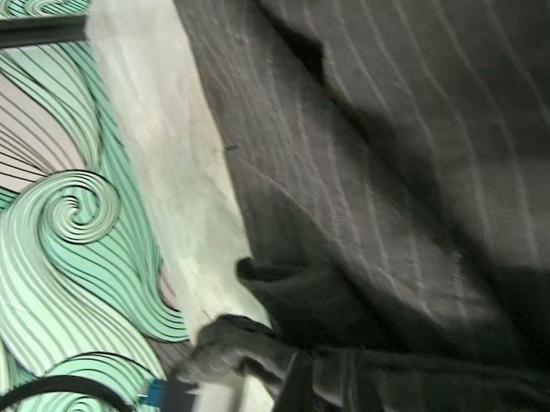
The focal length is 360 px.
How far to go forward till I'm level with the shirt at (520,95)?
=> Looking down the gripper's axis, the fingertips are behind the shirt at (520,95) by 2.0 centimeters.
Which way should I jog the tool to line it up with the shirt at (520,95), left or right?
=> Relative to the gripper, the shirt at (520,95) is on the right.
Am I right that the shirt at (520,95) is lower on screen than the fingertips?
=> No.
